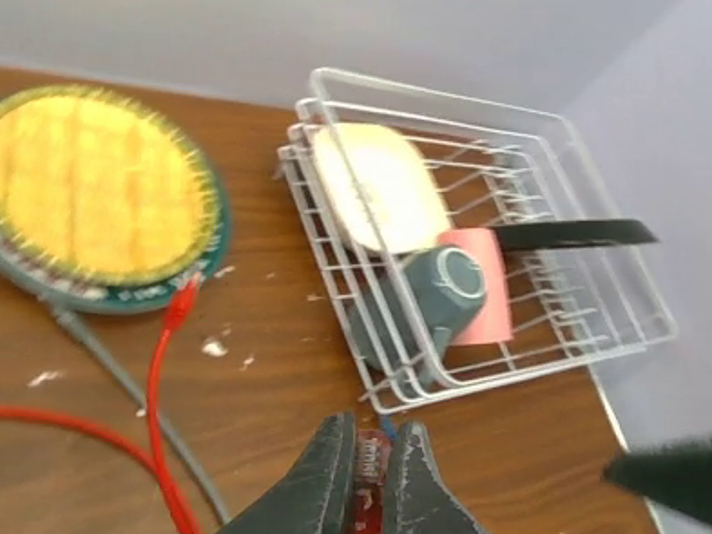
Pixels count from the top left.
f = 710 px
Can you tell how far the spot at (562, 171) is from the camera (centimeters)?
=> 92.9 centimeters
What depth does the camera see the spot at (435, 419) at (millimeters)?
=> 653 millimeters
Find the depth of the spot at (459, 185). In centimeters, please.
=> 84.8 centimeters
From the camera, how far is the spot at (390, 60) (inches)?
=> 29.8 inches
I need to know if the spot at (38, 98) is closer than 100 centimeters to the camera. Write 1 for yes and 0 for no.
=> 1
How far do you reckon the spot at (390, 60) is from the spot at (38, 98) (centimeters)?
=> 34.8 centimeters
